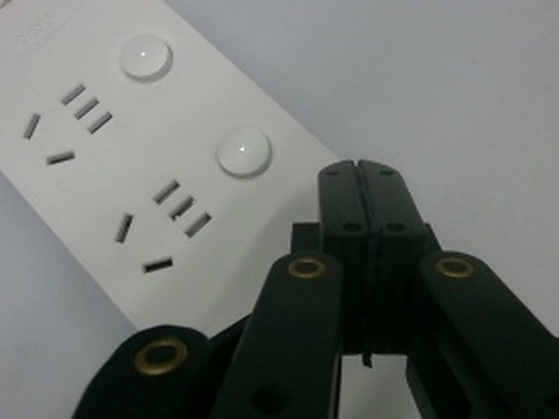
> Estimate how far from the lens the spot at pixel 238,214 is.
Maybe 11.7 cm.
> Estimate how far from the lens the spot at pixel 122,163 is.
Maybe 12.5 cm.
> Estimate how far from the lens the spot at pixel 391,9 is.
Maybe 16.6 cm.
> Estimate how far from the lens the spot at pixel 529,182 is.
Maybe 14.1 cm.
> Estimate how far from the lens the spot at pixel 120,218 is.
Maybe 12.0 cm.
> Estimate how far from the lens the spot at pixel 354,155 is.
Maybe 15.0 cm.
